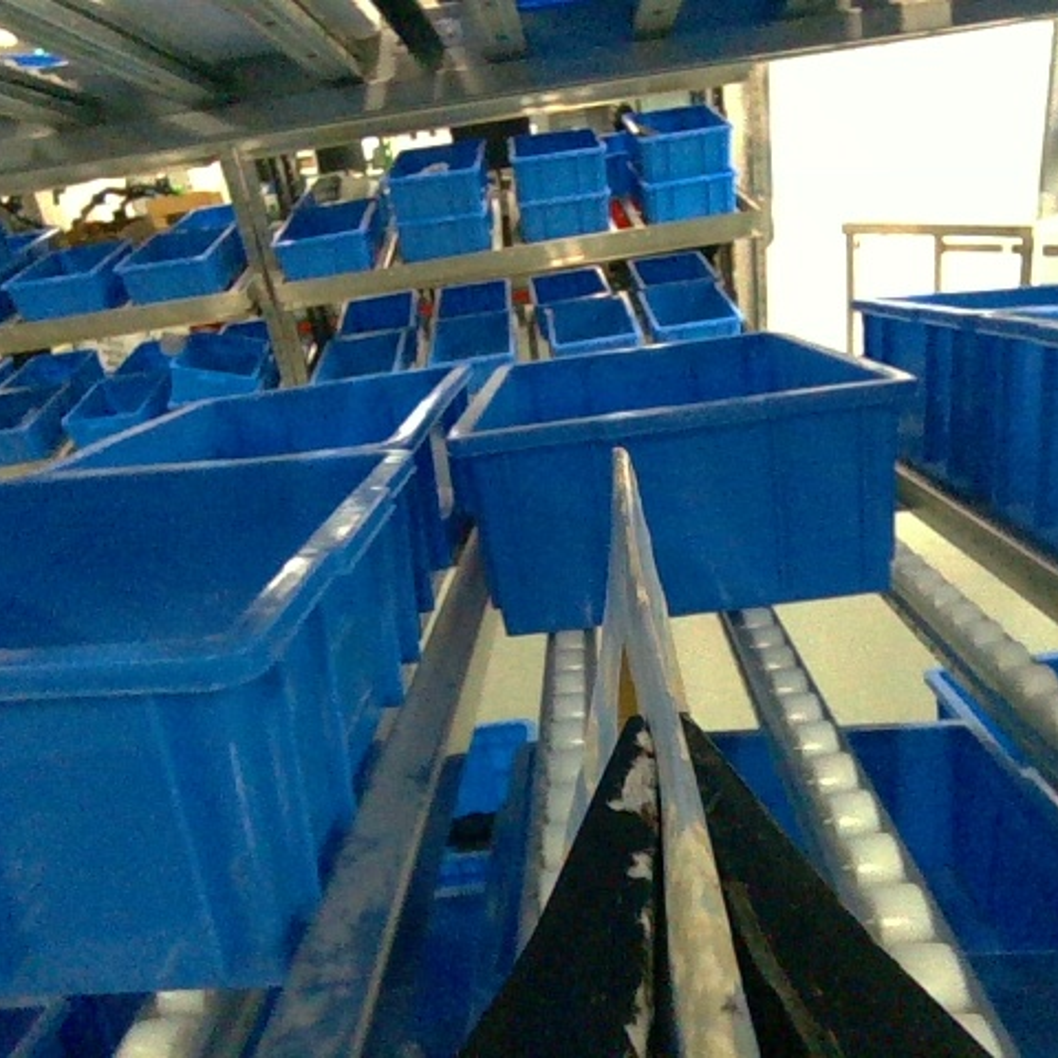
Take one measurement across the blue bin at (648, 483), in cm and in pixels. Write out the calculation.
True span ≈ 33.7 cm
Edges: (462, 506), (893, 453)
Span in the image = √((893 − 462)² + (506 − 453)²) = 434 px
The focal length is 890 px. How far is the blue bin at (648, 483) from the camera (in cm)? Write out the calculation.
Distance = focal length × true span / span in the image = 890 × 33.7 / 434 = 69.1 cm
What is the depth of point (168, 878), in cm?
36.0
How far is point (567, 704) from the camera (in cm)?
63.1
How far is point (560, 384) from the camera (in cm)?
103.2
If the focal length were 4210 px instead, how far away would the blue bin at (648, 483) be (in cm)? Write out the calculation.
Distance = focal length × true span / span in the image = 4210 × 33.7 / 434 = 326.9 cm
